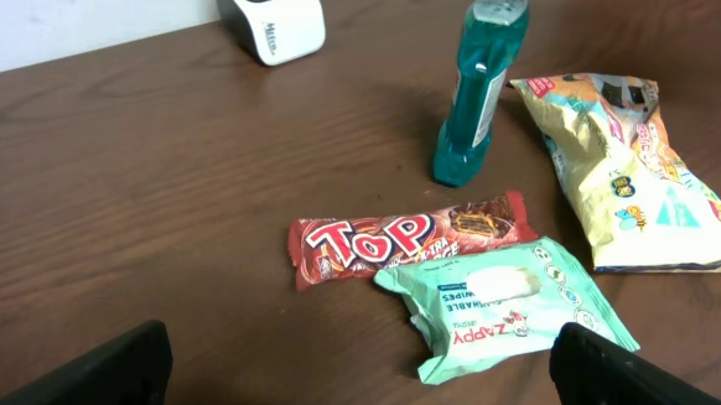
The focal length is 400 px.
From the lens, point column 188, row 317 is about 25 centimetres away.
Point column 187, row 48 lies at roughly 47 centimetres from the camera.
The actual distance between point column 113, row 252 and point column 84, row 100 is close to 21 centimetres.
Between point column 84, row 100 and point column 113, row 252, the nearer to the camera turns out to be point column 113, row 252.
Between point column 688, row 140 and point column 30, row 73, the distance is 67 centimetres.
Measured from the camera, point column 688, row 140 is 38 centimetres away.
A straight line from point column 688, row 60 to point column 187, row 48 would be 60 centimetres long.
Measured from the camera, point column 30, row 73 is 43 centimetres away.
